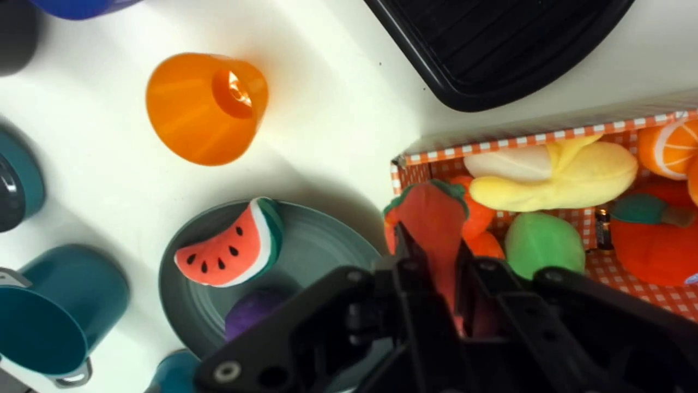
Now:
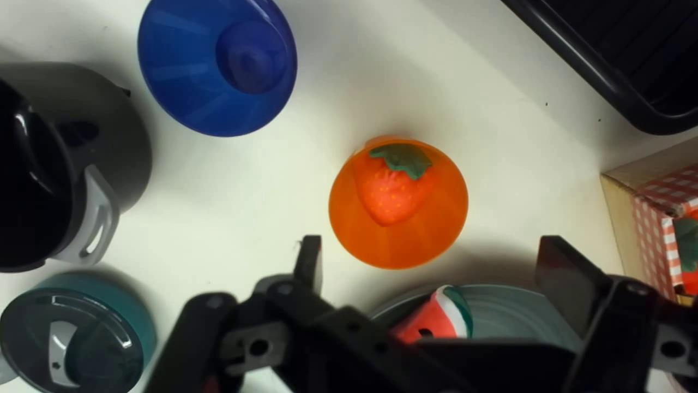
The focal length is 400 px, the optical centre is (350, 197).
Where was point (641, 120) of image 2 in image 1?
[441, 93]
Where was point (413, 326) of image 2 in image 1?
[234, 225]
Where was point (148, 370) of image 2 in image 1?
[36, 218]
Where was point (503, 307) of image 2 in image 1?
[328, 233]
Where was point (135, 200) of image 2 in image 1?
[21, 65]
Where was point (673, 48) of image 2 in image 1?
[491, 37]
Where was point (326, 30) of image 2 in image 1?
out of view
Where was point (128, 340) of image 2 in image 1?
[13, 185]
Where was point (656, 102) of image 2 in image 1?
[469, 83]
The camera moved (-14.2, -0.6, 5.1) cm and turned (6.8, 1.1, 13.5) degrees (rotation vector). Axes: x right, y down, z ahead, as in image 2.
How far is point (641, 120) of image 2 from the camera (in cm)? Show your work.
Same point in image 1: (441, 93)
Lens distortion: small
With the camera's turn undone = (441, 93) rotated by (-6.8, -1.1, -13.5) degrees = (410, 125)
Parallax in x = 410 - 641 = -231 px
Pixels from centre = 410 - 350 = 60 px
Depth = (focal length * move right - pixels from centre * move ahead) / parallax = (400 * (-14.2) - 60 * 5.1) / (-231) = (-5680 - 306) / (-231) = -5986 / (-231) = 25.9 cm
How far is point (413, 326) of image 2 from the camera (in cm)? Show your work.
Same point in image 1: (234, 225)
Lens distortion: small
With the camera's turn undone = (234, 225) rotated by (-6.8, -1.1, -13.5) degrees = (239, 301)
Parallax in x = 239 - 413 = -174 px
Pixels from centre = 239 - 350 = -111 px
Depth = (focal length * move right - pixels from centre * move ahead) / parallax = (400 * (-14.2) - (-111) * 5.1) / (-174) = (-5680 - (-566.1)) / (-174) = -5113.9 / (-174) = 29.4 cm
